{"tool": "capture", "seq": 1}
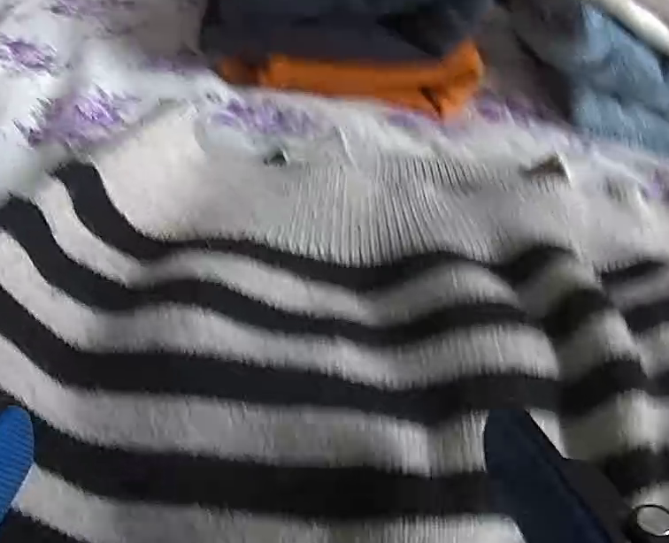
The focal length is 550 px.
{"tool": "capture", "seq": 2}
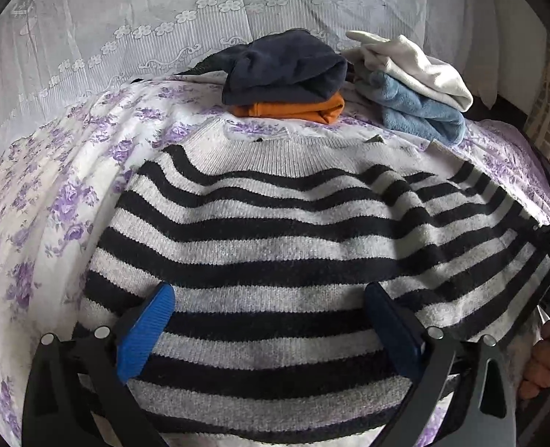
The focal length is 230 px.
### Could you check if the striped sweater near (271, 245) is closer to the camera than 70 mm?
no

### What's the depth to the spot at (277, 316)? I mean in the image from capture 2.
about 98 mm

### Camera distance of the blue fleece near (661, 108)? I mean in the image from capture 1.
about 300 mm

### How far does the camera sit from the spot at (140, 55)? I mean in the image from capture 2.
about 392 mm

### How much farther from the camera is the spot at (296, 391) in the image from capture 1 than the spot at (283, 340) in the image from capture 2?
51 mm

